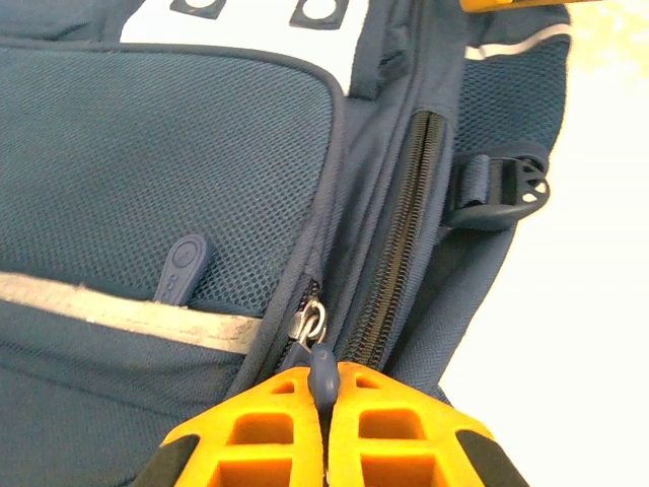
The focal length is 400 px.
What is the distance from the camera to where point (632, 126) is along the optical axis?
0.264 meters

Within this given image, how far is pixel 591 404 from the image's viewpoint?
201mm

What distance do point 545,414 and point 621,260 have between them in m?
0.104

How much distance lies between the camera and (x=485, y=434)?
6.2 centimetres

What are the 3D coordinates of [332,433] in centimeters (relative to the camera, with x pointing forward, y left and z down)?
(6.2, -0.2, 3.0)

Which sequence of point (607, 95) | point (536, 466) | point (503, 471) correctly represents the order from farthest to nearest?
point (607, 95), point (536, 466), point (503, 471)

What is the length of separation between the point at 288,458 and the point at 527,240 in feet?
0.714

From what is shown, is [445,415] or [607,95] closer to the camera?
[445,415]

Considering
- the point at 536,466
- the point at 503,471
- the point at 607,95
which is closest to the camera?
the point at 503,471

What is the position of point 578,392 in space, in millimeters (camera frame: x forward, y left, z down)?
(203, -134, 78)

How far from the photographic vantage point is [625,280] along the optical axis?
226mm

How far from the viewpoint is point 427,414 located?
0.067 m

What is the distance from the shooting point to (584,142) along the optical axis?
25.8cm

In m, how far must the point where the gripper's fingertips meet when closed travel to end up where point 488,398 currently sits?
0.143

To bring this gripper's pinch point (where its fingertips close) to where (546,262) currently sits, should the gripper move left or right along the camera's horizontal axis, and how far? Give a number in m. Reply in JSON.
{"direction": "right", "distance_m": 0.130}

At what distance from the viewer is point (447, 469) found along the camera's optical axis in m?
0.053

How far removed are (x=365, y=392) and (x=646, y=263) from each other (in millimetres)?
240

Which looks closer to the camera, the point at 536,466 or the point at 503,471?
the point at 503,471

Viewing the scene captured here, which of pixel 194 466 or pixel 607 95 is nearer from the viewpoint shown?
pixel 194 466

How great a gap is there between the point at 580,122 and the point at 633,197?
0.059 metres

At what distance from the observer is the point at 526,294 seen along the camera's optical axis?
0.721 feet

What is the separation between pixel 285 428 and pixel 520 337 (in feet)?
0.596

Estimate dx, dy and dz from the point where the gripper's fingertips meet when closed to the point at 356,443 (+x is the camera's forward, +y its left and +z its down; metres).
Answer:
(-0.034, -0.005, -0.003)

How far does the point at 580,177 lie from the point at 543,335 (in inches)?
4.25

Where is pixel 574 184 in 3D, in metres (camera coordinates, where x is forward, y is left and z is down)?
(0.246, -0.160, -0.036)

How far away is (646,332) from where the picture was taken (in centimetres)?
21.6

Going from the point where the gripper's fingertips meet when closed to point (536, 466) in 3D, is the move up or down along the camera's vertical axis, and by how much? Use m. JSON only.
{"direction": "down", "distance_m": 0.075}
